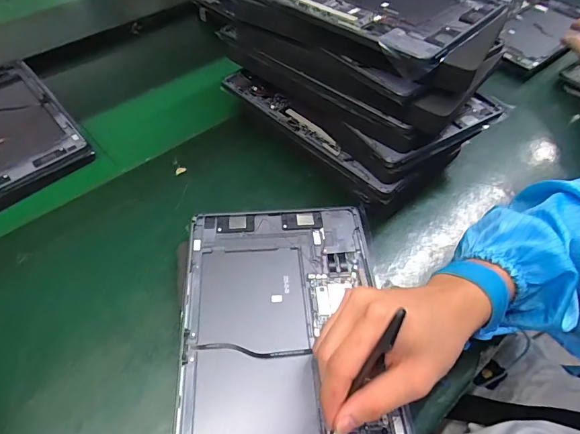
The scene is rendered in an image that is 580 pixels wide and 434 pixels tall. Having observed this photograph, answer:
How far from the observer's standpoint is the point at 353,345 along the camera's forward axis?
9.70 inches

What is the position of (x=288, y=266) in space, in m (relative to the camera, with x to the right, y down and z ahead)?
(-0.002, 0.047, 0.360)

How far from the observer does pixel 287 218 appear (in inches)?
15.34

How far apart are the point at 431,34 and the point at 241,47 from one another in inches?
8.24

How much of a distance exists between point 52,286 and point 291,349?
0.236 metres

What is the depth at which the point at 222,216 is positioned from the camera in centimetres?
38.5

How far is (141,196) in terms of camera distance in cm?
42.8

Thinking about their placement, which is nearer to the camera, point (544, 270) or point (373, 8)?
point (544, 270)

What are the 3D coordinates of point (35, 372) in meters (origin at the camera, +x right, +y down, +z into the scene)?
(-0.216, 0.132, 0.314)

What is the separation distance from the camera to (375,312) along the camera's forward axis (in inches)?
9.78

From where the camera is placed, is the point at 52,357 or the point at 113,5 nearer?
the point at 52,357

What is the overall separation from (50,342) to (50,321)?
19 millimetres

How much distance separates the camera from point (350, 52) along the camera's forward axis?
0.356 m

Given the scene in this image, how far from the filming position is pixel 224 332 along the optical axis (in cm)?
32.1

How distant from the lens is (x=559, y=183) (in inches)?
14.10

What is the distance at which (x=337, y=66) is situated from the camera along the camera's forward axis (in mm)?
368

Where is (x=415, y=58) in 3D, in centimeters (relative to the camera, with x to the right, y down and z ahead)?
(10.1, -13.0, 30.4)

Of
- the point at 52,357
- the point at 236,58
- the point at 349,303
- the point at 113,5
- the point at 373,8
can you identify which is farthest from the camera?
the point at 113,5

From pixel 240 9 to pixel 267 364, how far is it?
35.9 centimetres

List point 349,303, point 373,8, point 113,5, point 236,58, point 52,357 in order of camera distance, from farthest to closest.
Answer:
point 113,5 → point 236,58 → point 373,8 → point 52,357 → point 349,303

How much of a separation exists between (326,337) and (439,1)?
0.357 metres

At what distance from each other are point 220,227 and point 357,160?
0.163m

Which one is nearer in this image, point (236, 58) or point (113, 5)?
point (236, 58)
